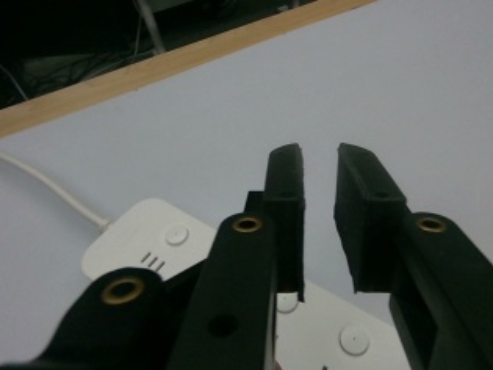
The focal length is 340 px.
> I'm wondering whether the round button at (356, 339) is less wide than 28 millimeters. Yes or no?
yes
